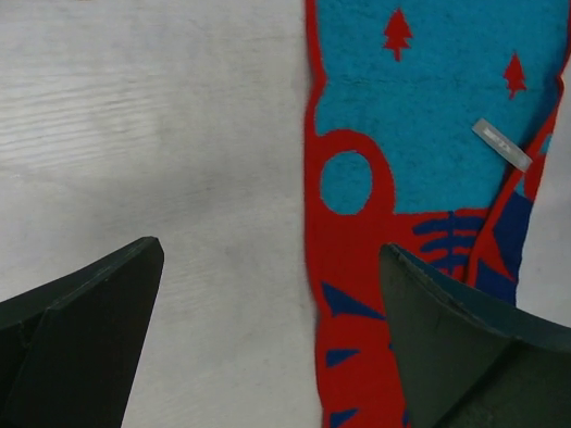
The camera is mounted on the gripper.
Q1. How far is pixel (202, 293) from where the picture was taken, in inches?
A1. 11.1 in

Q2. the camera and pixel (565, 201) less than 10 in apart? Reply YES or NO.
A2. NO

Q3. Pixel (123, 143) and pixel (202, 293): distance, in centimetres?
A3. 10.7 cm

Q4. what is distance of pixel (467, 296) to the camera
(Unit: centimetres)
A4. 9.5 cm

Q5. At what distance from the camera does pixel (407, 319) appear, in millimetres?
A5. 119 mm

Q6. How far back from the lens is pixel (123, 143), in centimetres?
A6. 25.2 cm

